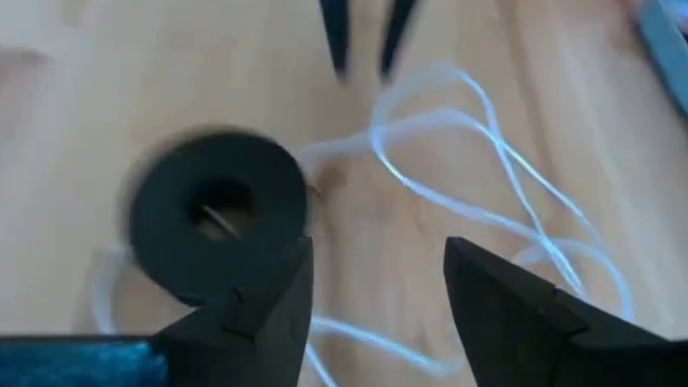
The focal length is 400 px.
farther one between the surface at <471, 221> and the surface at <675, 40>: The surface at <675, 40>
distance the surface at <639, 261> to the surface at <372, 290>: 15 centimeters
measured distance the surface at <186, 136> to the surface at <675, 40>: 32 centimeters
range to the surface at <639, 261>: 21 centimeters
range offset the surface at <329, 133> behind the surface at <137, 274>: 5 centimeters
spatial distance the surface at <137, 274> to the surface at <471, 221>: 15 centimeters
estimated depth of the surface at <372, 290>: 18 centimeters
